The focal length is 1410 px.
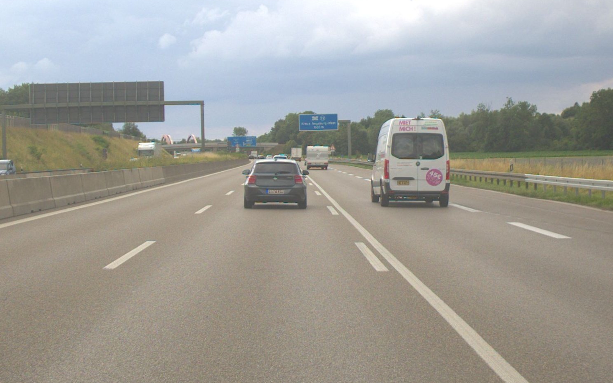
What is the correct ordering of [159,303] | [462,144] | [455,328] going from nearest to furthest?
[455,328] → [159,303] → [462,144]

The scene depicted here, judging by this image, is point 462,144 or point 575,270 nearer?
point 575,270

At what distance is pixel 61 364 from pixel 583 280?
957cm

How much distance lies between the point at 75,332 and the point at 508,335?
382 cm

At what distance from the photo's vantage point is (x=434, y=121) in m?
40.4

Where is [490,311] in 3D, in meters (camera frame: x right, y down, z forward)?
(1.88, 1.22, 14.50)

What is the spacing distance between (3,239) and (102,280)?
29.1 feet

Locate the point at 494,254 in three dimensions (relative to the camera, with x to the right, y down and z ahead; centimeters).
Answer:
(309, 102, 2329)

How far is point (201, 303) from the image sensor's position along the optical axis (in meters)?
14.9

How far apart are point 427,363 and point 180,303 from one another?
4.61m

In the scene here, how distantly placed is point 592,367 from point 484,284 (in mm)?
6975

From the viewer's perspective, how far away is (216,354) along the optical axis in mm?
11102

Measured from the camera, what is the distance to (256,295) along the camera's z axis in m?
15.8

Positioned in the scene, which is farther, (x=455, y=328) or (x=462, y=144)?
(x=462, y=144)

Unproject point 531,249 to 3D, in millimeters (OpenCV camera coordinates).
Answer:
(3883, 996, 24428)

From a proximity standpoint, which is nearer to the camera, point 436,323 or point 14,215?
point 436,323

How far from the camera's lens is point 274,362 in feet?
35.2

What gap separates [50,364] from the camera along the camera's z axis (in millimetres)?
10511

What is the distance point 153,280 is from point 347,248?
6990 mm

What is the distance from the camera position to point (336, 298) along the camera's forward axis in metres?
15.7

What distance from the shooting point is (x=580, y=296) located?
16326 millimetres

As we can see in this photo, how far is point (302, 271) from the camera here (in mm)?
19316

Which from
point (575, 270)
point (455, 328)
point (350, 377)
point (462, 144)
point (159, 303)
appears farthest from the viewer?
point (462, 144)
